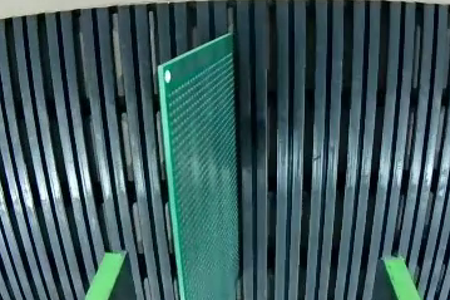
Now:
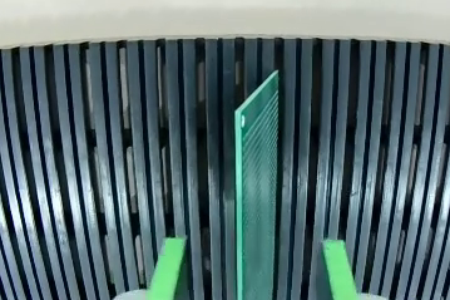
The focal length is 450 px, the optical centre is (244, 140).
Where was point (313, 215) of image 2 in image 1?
[276, 180]
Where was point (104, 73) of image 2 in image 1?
[61, 43]
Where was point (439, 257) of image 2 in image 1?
[411, 226]
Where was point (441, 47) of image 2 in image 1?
[403, 5]
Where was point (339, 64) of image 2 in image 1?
[294, 25]
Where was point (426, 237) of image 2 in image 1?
[397, 205]
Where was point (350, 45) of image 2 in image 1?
[305, 6]
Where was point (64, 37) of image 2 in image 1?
[23, 9]
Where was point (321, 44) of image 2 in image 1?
[275, 5]
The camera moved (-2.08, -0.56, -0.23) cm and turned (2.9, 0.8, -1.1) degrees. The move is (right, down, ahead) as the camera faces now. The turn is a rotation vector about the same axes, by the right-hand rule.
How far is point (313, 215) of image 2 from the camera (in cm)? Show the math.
In image 1: (276, 180)
Lens distortion: small
Corrected for the turn = (276, 180) rotated by (-2.9, -0.8, 1.1) degrees = (269, 204)
Parallax in x = 269 - 313 = -44 px
Pixels from centre = 269 - 244 = 25 px
Depth = (focal length × move right - pixels from centre × move ahead) / parallax = (450 × (-2.08) - 25 × (-0.23)) / (-44) = (-936 - (-5.75)) / (-44) = -930.25 / (-44) = 21.1 cm
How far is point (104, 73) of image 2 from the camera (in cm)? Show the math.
In image 1: (61, 43)
Lens distortion: too large to triangulate
Depth ≈ 18.0 cm
